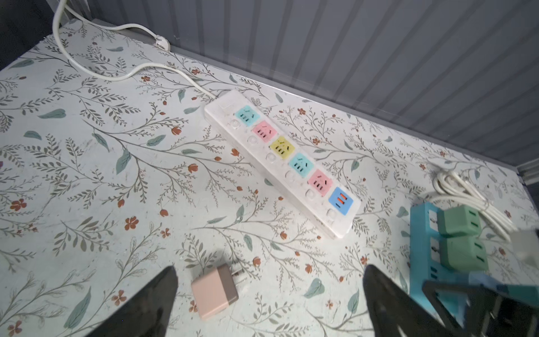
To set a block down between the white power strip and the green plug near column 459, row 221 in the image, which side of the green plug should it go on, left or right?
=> left
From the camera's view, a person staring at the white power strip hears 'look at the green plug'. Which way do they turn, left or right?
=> right
